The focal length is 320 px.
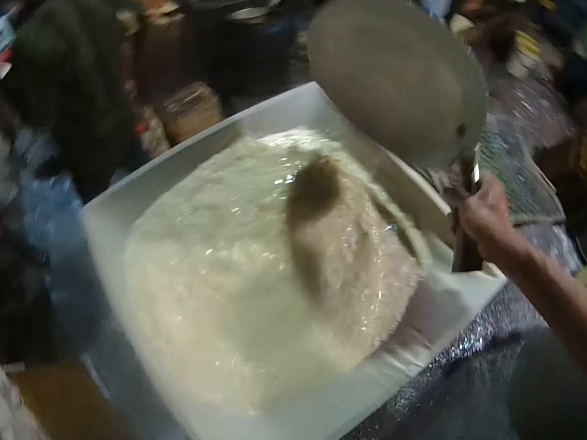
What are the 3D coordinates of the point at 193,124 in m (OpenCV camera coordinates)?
(-0.549, -0.525, 1.636)

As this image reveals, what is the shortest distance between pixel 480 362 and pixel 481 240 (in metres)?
1.44

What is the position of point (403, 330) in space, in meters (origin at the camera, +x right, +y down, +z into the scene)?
(0.174, 0.176, 0.466)

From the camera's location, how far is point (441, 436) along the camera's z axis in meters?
1.13

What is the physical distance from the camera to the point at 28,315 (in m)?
1.34

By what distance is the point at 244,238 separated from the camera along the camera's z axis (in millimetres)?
533

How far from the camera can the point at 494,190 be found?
33.5 cm

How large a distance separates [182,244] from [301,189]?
22.9cm

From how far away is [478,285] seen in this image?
0.46 meters

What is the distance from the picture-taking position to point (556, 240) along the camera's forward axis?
1.74 meters

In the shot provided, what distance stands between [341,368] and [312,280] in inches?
5.79

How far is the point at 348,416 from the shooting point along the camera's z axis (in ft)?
1.22

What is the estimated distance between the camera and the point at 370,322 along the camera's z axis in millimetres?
482

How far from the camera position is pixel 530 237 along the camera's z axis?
5.810ft

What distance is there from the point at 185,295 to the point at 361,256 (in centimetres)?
30.3

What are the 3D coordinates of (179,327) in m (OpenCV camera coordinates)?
(-0.185, 0.165, 0.466)
